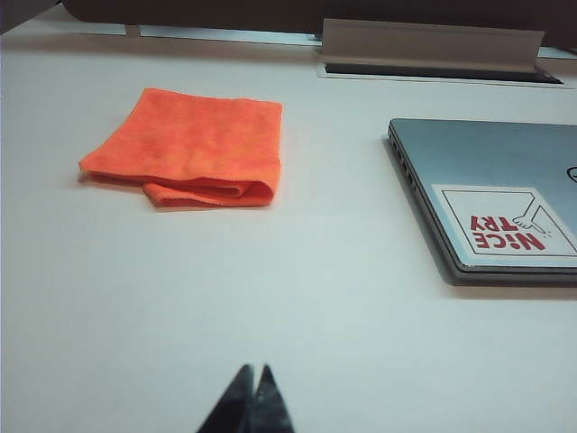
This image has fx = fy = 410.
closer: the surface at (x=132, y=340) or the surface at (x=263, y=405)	The surface at (x=263, y=405)
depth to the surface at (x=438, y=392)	8.7 inches
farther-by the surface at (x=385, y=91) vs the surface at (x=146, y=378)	13.9 inches
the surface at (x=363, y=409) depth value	8.4 inches
